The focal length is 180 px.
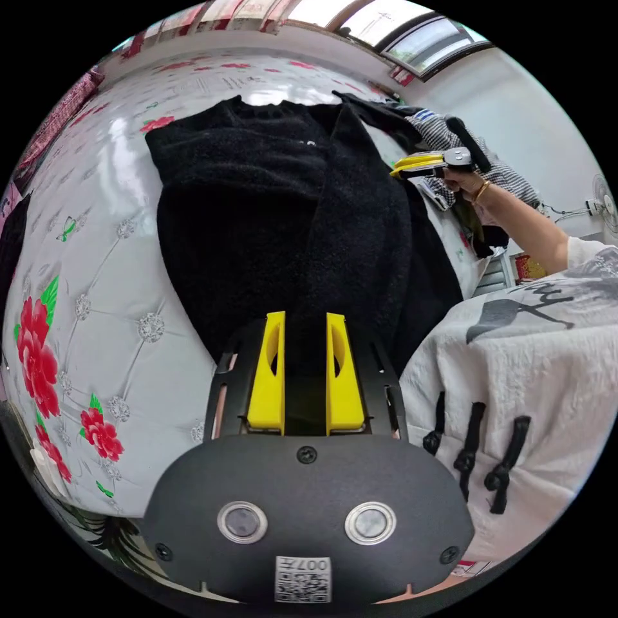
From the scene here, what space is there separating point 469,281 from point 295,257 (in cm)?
64.5

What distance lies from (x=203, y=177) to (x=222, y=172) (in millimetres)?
25

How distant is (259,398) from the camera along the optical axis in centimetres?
6.7

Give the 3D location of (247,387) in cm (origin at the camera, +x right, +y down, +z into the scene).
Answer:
(-2.8, 3.2, 7.1)

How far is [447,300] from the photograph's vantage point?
327 mm

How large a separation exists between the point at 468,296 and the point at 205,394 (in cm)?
72.5

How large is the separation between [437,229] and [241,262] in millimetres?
542

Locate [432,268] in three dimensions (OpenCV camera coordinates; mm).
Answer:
(254, -96, 328)

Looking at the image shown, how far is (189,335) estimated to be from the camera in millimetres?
171

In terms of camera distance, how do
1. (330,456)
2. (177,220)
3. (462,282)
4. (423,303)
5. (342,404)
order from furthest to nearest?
(462,282) > (423,303) > (177,220) > (342,404) > (330,456)

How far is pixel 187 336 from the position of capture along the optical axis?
17.0 centimetres

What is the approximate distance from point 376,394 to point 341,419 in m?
0.02

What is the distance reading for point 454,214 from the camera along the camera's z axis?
0.52 meters

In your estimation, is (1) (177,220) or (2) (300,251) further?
(2) (300,251)

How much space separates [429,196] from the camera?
429mm

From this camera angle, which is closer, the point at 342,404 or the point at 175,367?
the point at 342,404

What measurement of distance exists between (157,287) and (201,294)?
65mm

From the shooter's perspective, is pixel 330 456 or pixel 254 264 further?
pixel 254 264

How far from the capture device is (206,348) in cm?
17.2

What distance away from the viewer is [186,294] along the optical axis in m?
0.16

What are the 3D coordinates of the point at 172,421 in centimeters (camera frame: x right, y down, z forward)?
(-15.9, 12.2, 14.5)

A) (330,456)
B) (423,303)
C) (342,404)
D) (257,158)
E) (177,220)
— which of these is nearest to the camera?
(330,456)

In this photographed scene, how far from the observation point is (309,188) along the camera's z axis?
0.747ft
